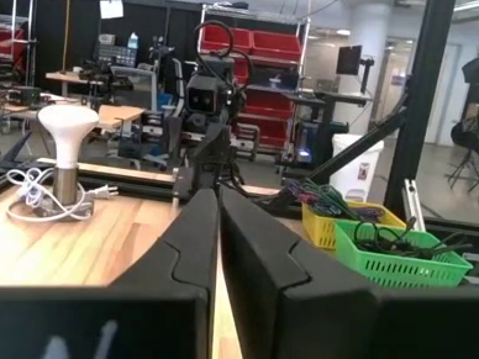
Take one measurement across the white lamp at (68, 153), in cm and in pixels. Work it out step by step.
Physical span ~ 16.1 cm
Endpoints: (68, 105), (68, 204)
Apparent span = 204 - 105 = 99 px
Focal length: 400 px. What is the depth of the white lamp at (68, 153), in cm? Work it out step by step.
Distance = focal length * physical span / apparent span = 400 * 16.1 / 99 = 65.1 cm
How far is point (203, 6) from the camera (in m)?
4.662
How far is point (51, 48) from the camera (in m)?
4.743
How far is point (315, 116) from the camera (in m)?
4.035
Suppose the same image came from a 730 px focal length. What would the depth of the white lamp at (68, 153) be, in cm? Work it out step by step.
Distance = focal length * physical span / apparent span = 730 * 16.1 / 99 = 118.7 cm
